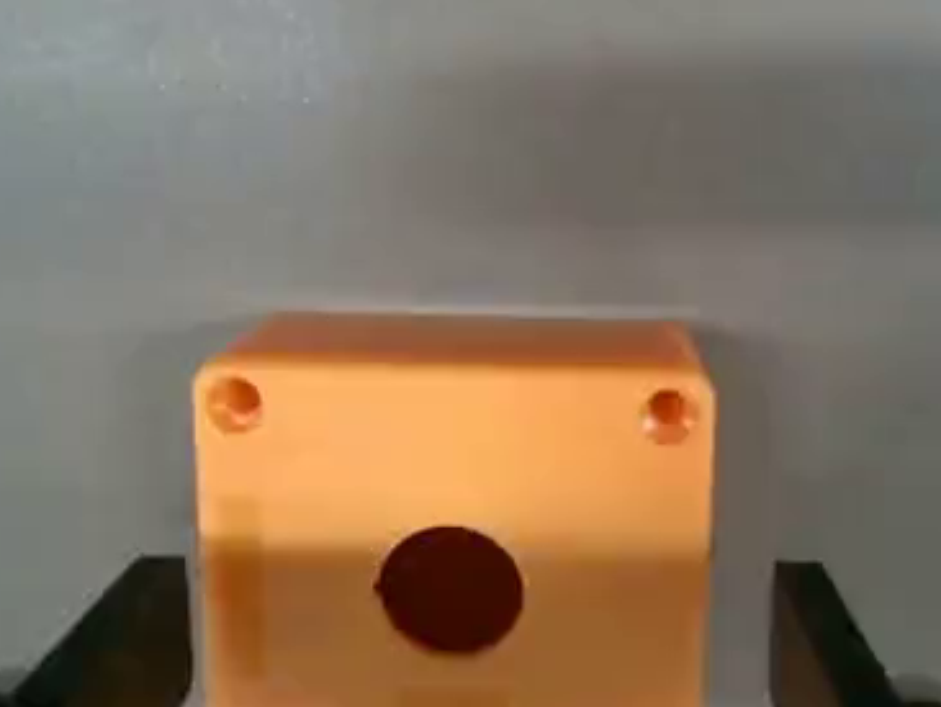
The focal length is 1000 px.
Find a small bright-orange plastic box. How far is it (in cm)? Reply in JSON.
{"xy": [587, 654], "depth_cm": 15.2}
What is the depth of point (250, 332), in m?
0.164
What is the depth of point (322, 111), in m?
0.171
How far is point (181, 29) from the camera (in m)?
0.169
